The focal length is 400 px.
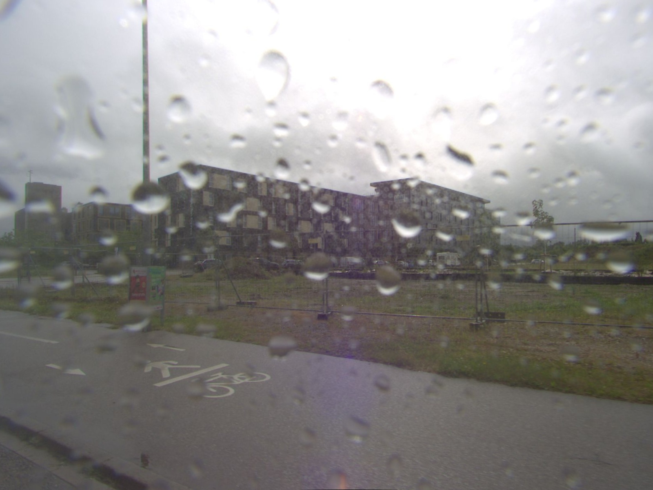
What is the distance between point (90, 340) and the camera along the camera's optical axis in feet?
23.9

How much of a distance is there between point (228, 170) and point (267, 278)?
42.1 meters

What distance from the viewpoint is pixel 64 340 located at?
726 centimetres

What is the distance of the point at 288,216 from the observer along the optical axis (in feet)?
257

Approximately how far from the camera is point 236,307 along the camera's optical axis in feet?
38.7

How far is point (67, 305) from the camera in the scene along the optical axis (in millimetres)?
11914

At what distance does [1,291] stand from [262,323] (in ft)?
41.2

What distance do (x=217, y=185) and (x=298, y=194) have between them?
1758 cm

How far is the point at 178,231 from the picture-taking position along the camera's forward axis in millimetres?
71474

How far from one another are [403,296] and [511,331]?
335 inches

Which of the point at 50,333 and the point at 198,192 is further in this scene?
the point at 198,192

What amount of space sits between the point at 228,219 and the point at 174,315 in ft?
200

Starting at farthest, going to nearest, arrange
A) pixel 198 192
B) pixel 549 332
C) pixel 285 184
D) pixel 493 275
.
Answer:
pixel 285 184 → pixel 198 192 → pixel 493 275 → pixel 549 332

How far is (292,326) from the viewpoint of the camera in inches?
323

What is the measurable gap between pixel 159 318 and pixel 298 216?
7096 centimetres

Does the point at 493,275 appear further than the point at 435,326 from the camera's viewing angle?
Yes

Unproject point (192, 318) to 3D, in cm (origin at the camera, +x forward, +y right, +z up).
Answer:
(945, -311, -164)

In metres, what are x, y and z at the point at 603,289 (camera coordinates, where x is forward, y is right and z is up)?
(19.46, 14.02, -2.16)

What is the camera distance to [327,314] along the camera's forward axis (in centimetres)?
926

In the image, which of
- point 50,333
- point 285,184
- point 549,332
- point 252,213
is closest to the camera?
point 549,332

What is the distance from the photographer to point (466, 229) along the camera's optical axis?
7.96 meters

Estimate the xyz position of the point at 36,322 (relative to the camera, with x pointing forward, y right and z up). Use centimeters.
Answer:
(952, -662, -170)

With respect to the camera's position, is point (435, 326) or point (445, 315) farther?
point (445, 315)
